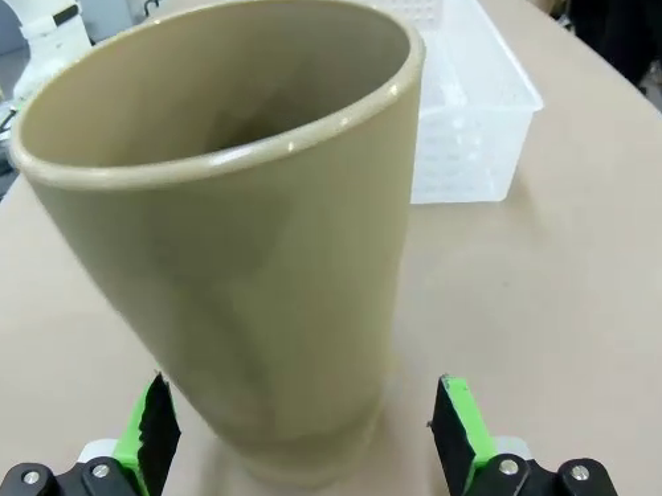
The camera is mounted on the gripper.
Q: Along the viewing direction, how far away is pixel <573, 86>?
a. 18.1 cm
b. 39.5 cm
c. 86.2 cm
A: b
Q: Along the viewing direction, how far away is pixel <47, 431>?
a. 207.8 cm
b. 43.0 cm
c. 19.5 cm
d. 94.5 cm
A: c
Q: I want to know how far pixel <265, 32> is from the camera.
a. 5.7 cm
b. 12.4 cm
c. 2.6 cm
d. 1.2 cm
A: b
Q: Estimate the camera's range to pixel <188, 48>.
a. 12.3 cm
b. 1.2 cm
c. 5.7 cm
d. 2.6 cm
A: a
